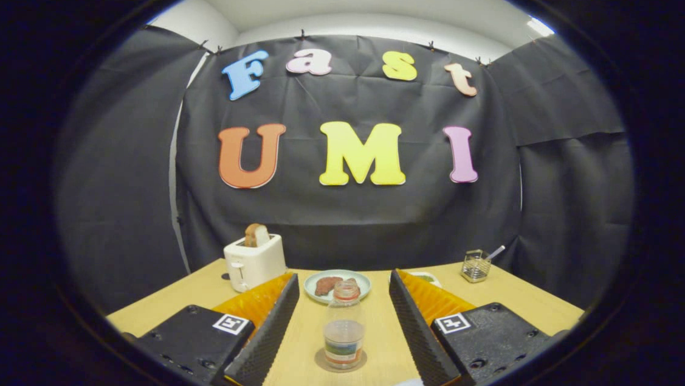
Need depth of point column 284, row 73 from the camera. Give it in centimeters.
Along the camera's viewing axis, point column 284, row 73 is 79.7 centimeters out.
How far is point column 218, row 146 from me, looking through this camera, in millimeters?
The depth of point column 218, row 146 is 758 millimeters.
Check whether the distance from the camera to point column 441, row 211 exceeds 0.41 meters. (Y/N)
Y
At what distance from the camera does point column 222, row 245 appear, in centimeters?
Along the camera's viewing axis, point column 222, row 245 is 74.0 centimeters out.
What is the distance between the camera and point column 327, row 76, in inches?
In camera coordinates, point column 327, row 76 has a depth of 31.8 inches.
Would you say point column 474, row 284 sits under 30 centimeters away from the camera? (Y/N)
N
